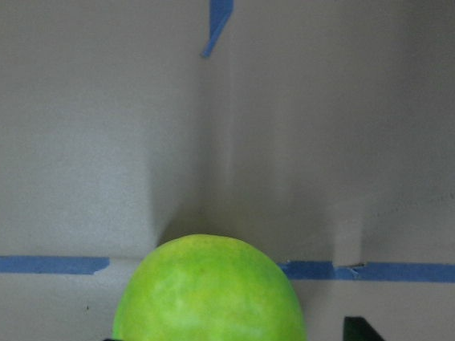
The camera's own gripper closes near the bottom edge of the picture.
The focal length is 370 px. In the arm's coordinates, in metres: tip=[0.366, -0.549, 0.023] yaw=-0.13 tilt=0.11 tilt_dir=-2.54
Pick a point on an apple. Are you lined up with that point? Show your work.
Apple: at (210, 314)
Going straight down, the gripper lands at: (227, 297)
Error right in the picture ≈ -0.004 m
Error up in the picture ≈ 0.024 m (as if seen from straight overhead; perspective puts the point's pixel below the landing spot)
Picture right, in the arm's axes = (cos(yaw), sin(yaw)) = (cos(-0.13), sin(-0.13)) = (0.992, -0.130)
Picture up, in the arm's axes = (-sin(yaw), cos(yaw)) = (0.130, 0.992)
Move = error right * picture right + error up * picture up = -0.004 * (0.992, -0.130) + 0.024 * (0.130, 0.992) = (-0.001, 0.024) m
New position = tip + move = (0.366, -0.549) + (-0.001, 0.024) = (0.365, -0.525) m
Length of the move = sqrt((-0.001)^2 + 0.024^2) = 0.024 m
Lined up (within 0.02 m)? 0.024 >= 0.02, so no
